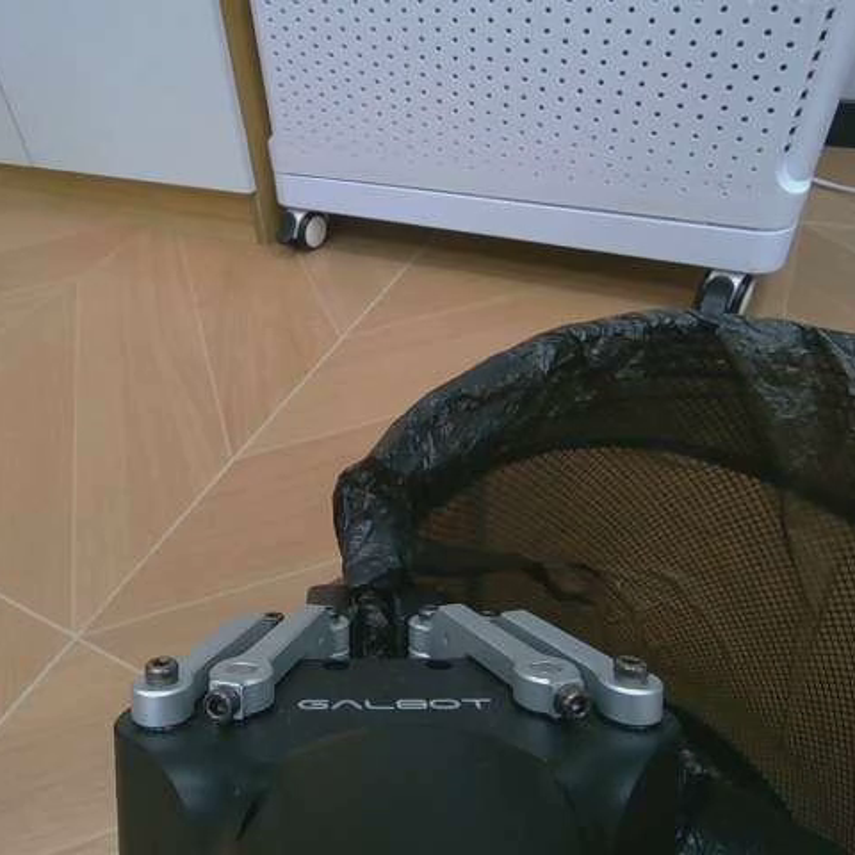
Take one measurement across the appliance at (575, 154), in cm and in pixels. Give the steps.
Physical size ≈ 53.9 cm
Edges: (271, 154), (820, 154)
Size in pixels = 820 - 271 = 549 px
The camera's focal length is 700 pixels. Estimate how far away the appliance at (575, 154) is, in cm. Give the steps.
Depth = focal length * physical size / size in pixels = 700 * 53.9 / 549 = 68.7 cm
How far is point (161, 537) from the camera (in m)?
0.574
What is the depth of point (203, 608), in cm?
51.9
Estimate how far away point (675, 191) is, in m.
0.624
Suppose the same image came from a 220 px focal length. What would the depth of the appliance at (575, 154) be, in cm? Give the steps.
Depth = focal length * physical size / size in pixels = 220 * 53.9 / 549 = 21.6 cm
